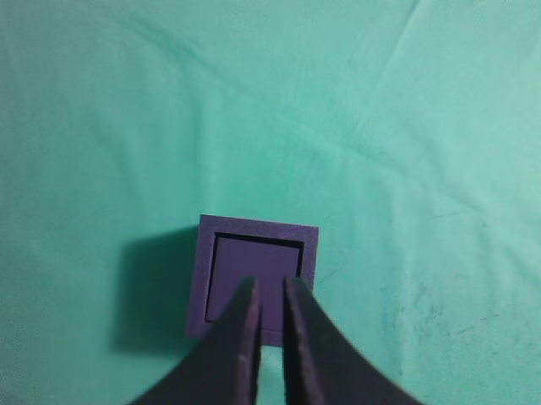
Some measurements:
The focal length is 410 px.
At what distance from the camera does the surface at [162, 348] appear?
The distance between the lens and the surface at [162, 348] is 34.6 cm.
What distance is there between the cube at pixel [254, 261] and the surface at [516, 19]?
Taking depth into account, the cube at pixel [254, 261] and the surface at [516, 19] are 31.2 cm apart.
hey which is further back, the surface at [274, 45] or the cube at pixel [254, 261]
Of the surface at [274, 45] and the cube at pixel [254, 261], the one with the larger depth is the surface at [274, 45].
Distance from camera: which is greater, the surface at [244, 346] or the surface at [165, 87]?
Of the surface at [244, 346] and the surface at [165, 87], the more remote from the camera is the surface at [165, 87].
